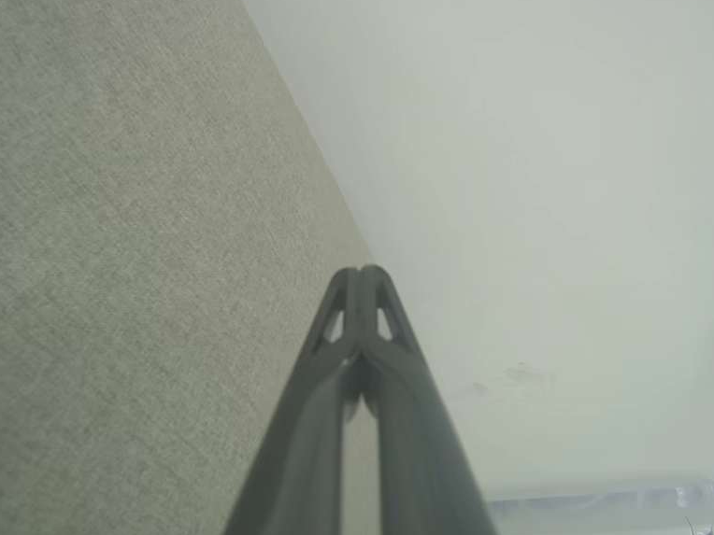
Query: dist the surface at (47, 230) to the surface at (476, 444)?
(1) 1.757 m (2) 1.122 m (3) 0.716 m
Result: 2
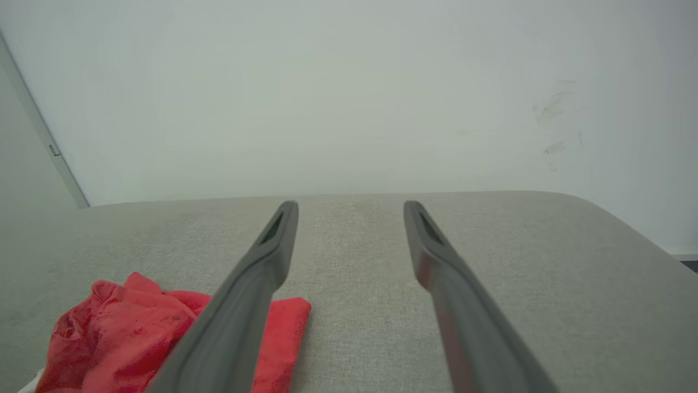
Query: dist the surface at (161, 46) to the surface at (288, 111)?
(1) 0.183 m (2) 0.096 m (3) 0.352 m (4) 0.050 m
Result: 3
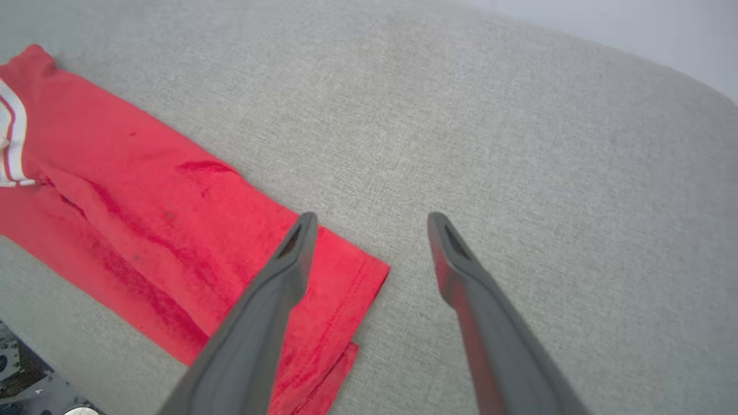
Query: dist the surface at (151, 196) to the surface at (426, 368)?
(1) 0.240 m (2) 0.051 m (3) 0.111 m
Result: 1
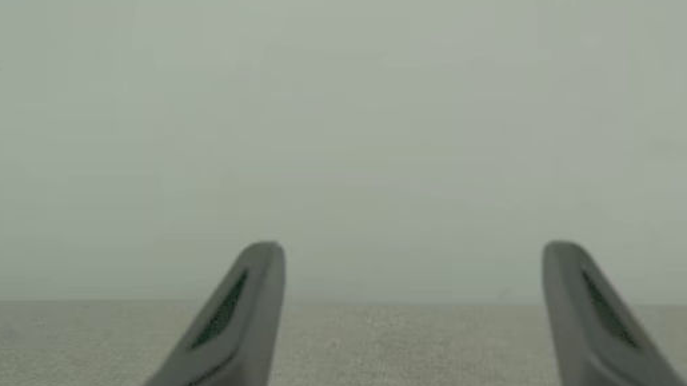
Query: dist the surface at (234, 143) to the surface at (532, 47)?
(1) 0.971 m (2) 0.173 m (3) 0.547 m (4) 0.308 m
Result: 4
